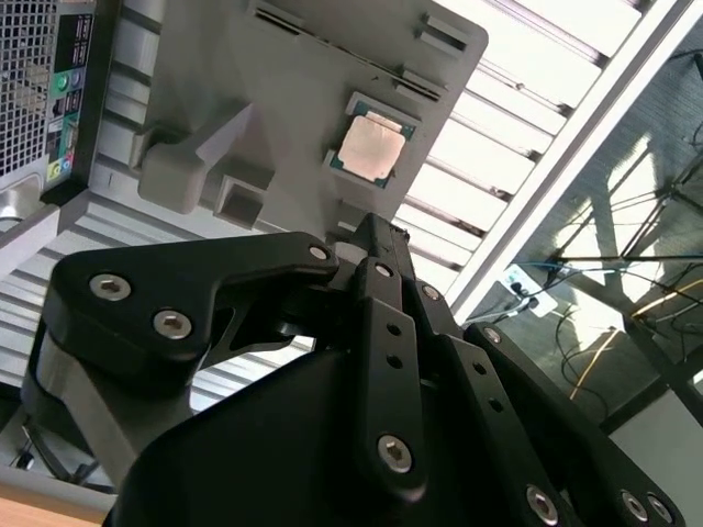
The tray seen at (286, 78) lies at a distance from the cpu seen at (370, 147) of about 3.2 in.
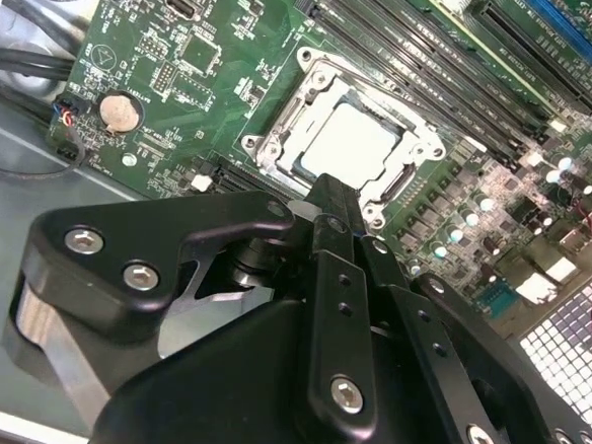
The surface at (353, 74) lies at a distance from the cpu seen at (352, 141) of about 1.4 in.
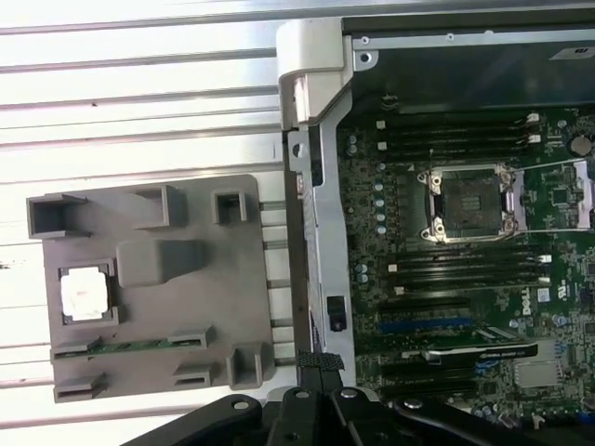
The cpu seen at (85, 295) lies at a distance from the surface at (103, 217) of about 3.0 in.
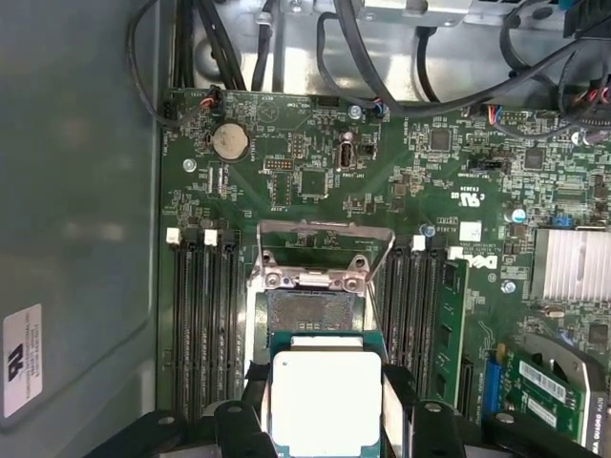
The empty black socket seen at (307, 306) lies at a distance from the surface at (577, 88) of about 8.4 in.
